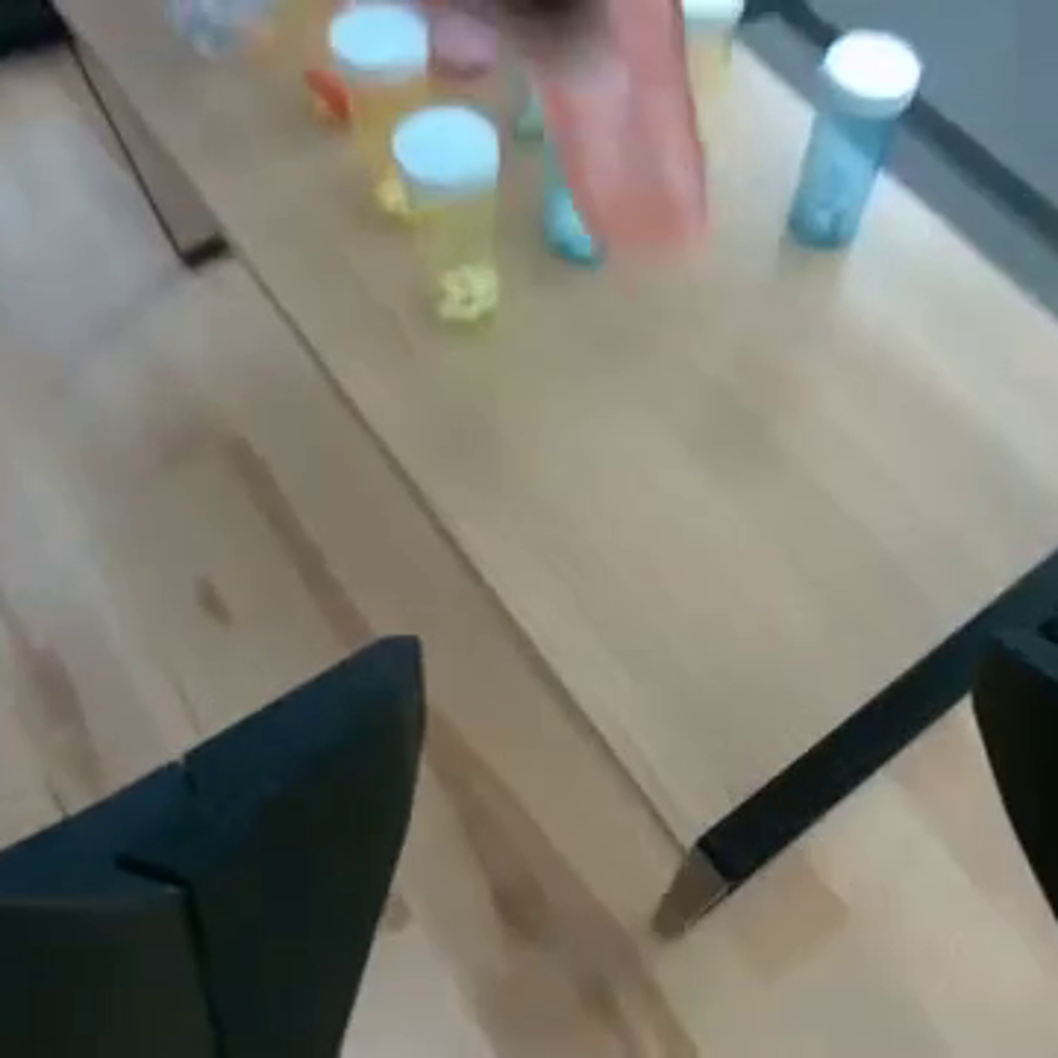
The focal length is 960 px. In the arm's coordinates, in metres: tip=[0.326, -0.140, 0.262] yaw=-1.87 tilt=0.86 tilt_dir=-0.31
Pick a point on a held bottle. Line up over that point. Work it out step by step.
Held bottle: pixel (639, 133)
Where the gripper would land: (651, 929)
Offset right in the image ≈ -0.009 m
Offset up in the image ≈ 0.137 m
Image right, in the arm's axes = (cos(yaw), sin(yaw)) = (cos(-1.87), sin(-1.87)) = (-0.295, -0.956)
Image up, in the arm's axes = (-sin(yaw), cos(yaw)) = (0.956, -0.295)
Move = offset right × image right + offset up × image up = -0.009 × (-0.295, -0.956) + 0.137 × (0.956, -0.295) = (0.134, -0.032) m
New position = tip + move = (0.326, -0.140) + (0.134, -0.032) = (0.460, -0.172) m
Distance to move = √(0.134² + (-0.032)²) = 0.138 m
Lined up before the move (within 0.02 m)? 0.138 ≥ 0.02, so no
